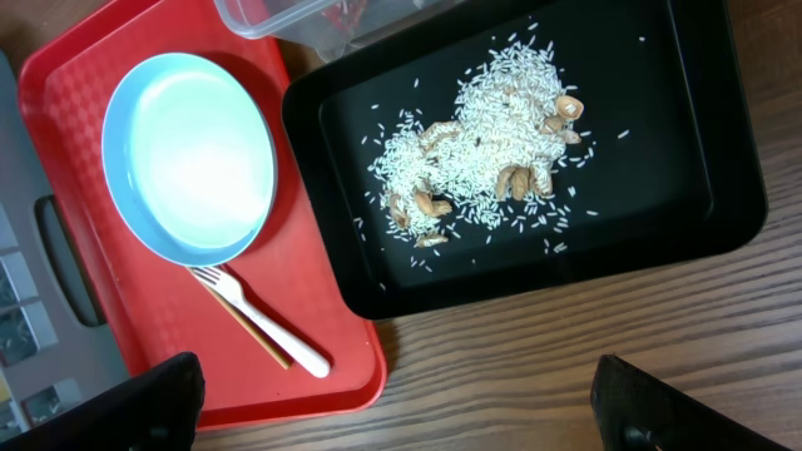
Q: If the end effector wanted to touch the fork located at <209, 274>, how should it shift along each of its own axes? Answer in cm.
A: Left by 18.1 centimeters / down by 13.3 centimeters / forward by 25.9 centimeters.
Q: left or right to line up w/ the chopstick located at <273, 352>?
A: Left.
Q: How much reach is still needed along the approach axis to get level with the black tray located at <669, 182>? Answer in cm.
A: Approx. 18.2 centimeters.
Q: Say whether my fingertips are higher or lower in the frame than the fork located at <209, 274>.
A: Lower.
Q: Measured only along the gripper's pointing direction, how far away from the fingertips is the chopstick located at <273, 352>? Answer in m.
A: Approx. 0.224 meters.
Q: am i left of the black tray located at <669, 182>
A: Yes.
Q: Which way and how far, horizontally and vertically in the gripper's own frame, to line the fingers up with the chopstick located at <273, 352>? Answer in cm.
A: Left by 11.7 centimeters / down by 19.7 centimeters.
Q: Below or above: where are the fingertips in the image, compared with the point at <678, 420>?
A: Above.
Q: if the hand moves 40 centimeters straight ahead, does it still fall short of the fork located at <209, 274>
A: No.
